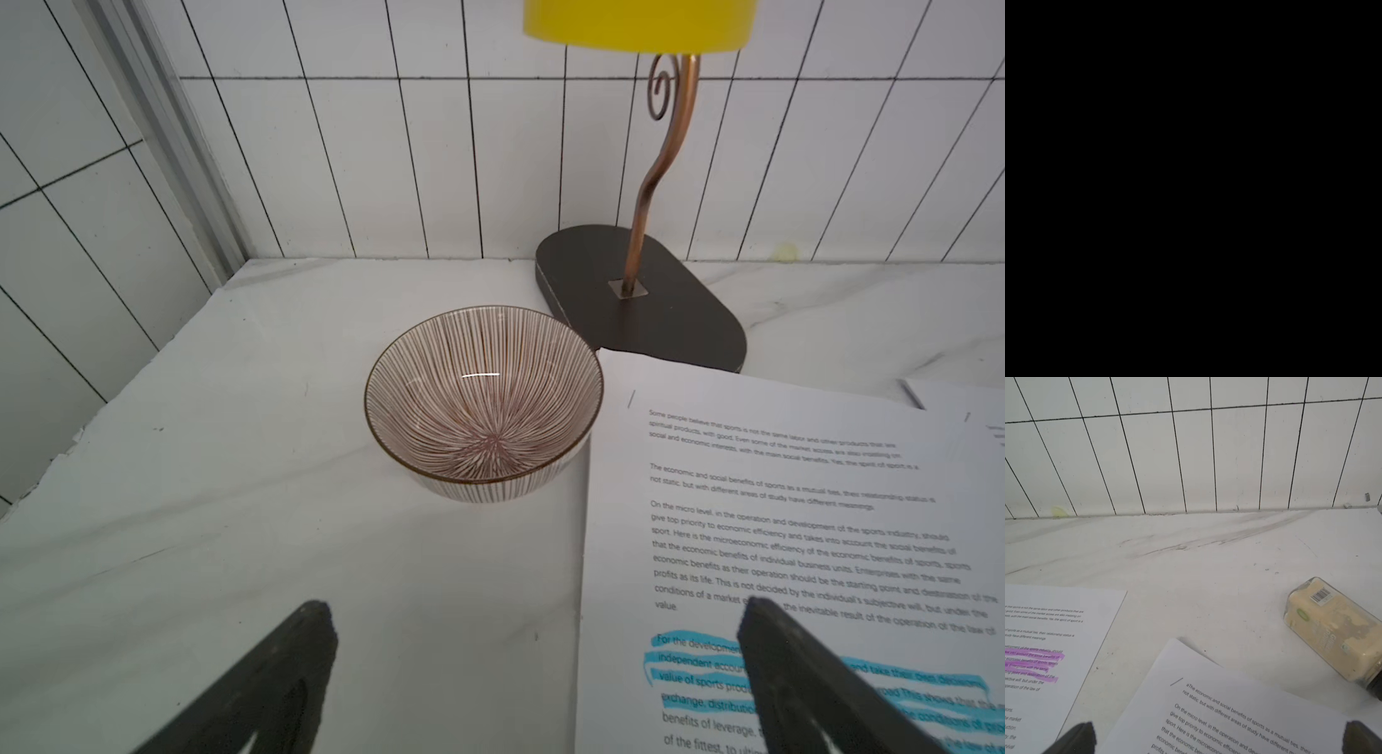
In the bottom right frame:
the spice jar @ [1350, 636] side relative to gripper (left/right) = right
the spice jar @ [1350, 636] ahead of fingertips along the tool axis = 4.2 inches
